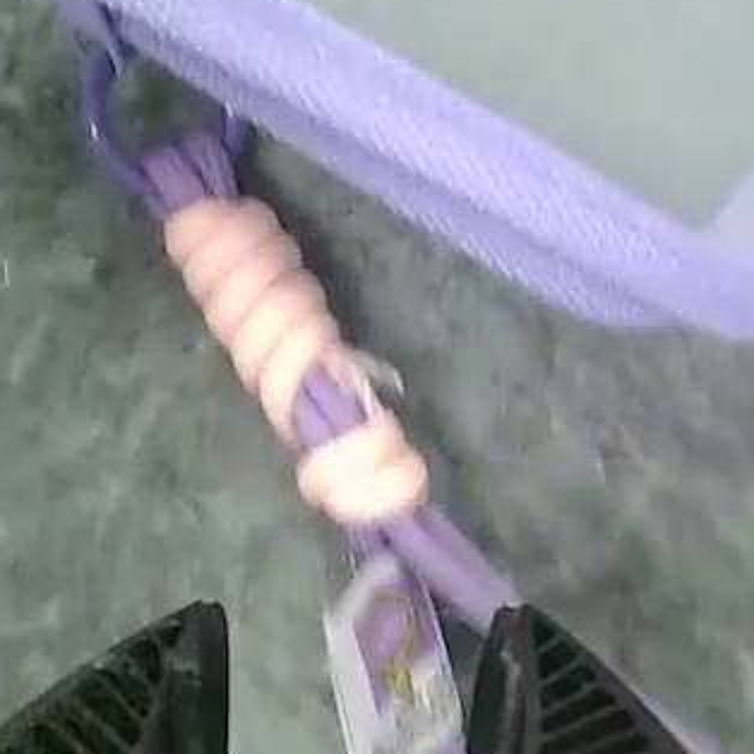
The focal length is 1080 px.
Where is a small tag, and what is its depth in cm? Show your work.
Position in the image: (390, 673)
Opposite edges: (337, 701), (451, 672)
Apparent size = √((451 - 337)² + (701 - 672)²) = 118 px
True size ≈ 1.7 cm
Depth = focal length × true size / apparent size = 1080 × 1.7 / 118 = 15.6 cm
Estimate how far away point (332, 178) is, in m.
0.156
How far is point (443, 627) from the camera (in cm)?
15.9
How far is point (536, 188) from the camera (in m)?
0.119
